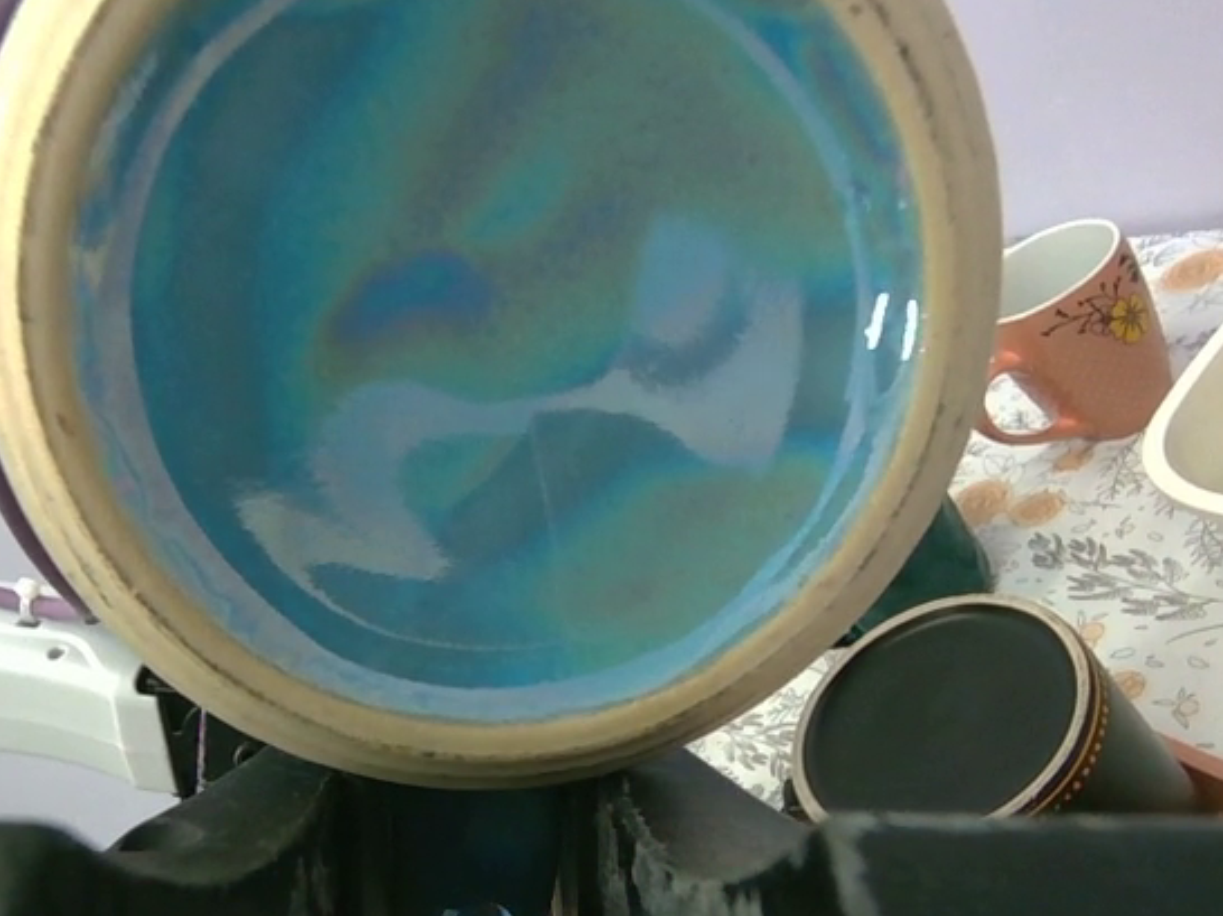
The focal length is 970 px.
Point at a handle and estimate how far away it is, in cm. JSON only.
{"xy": [1071, 426], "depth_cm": 53.4}
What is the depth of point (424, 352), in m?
0.077
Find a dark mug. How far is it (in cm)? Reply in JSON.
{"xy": [973, 717], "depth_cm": 30.4}
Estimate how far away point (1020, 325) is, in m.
0.494
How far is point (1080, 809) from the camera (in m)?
0.272
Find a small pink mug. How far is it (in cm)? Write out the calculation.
Location: (1078, 325)
Edge pixels: (1074, 222), (1074, 437)
Size in the image = 437 - 222 = 215 px
Physical size: about 11.6 cm
Distance from the camera = focal length * physical size / size in the image = 970 * 11.6 / 215 = 52.3 cm
